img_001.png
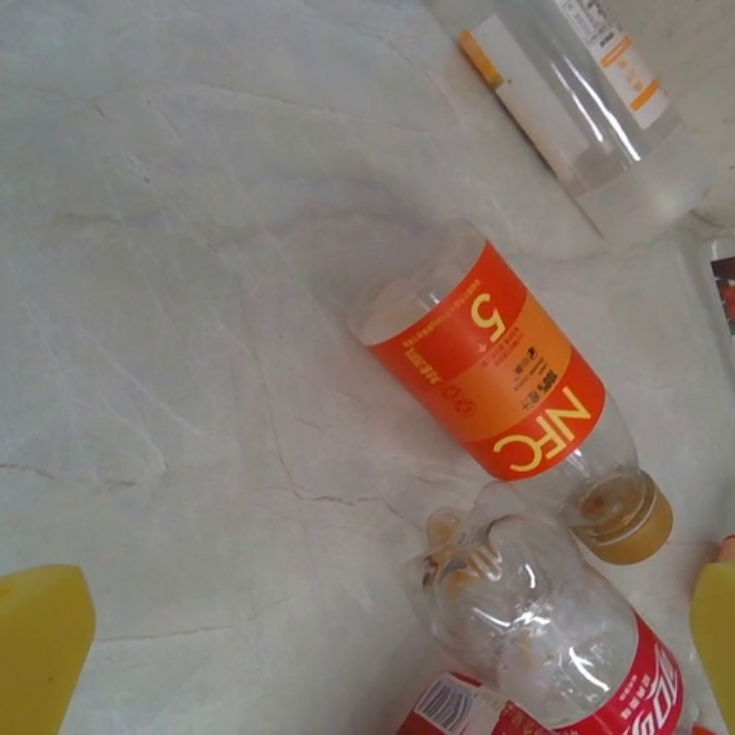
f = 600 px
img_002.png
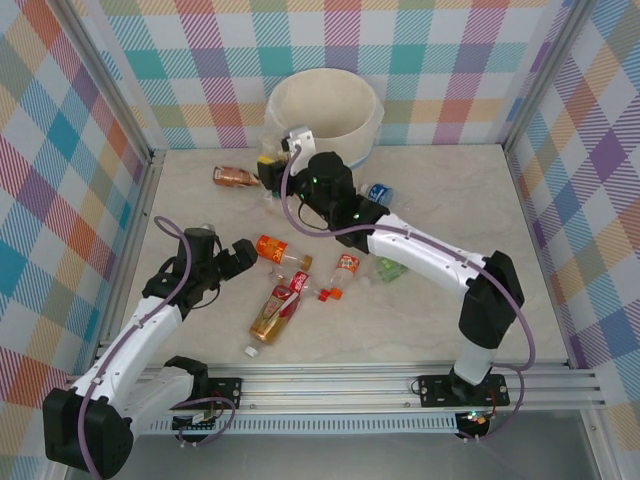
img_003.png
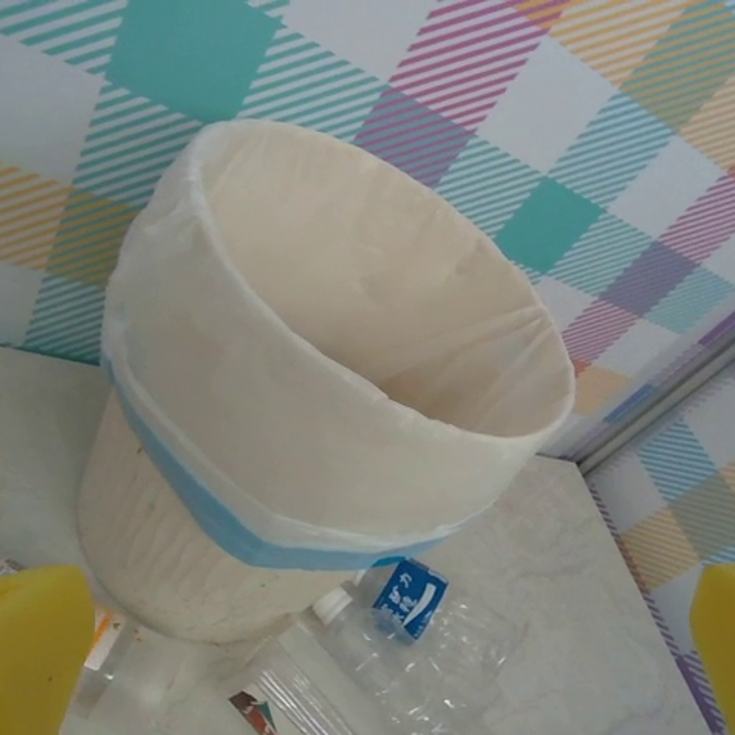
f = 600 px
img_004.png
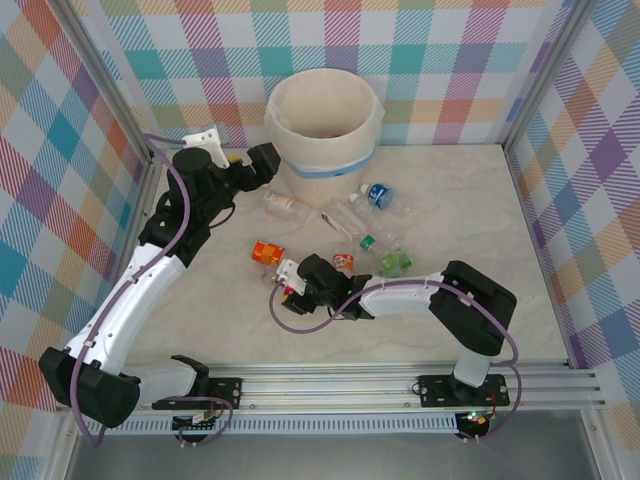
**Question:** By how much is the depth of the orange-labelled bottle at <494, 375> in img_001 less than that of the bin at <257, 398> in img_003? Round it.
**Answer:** 0.07 m

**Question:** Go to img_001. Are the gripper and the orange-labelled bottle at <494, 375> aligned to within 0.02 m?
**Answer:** no

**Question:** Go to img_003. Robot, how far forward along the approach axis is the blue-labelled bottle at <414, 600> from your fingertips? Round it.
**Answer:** 0.30 m

